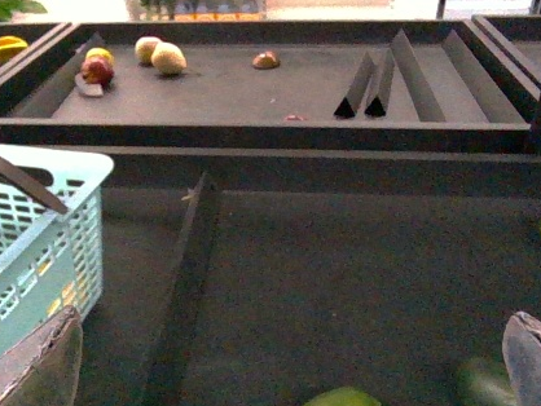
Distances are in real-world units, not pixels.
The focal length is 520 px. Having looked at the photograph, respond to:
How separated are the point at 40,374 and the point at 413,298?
0.655 meters

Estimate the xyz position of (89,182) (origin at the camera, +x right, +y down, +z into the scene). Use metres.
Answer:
(-0.199, -0.022, 0.559)

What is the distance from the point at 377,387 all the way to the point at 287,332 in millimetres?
127

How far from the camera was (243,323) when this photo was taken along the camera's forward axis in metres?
0.646

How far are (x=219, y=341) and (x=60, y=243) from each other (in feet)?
0.735

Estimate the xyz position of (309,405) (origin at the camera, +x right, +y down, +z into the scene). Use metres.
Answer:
(0.039, 0.200, 0.504)

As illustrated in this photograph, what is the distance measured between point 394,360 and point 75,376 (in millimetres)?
555

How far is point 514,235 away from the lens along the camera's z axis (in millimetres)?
799

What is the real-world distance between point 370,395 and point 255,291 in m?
0.212

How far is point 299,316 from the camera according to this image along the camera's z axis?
0.659 meters

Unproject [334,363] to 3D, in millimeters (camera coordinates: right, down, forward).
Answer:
(73, 186, 592)

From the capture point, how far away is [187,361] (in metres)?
0.588

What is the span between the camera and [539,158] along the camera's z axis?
859mm

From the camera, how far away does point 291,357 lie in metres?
0.602

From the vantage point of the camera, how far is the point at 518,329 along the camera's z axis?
3.86 inches

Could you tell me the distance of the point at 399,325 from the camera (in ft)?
2.119

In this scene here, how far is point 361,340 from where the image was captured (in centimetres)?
62.4
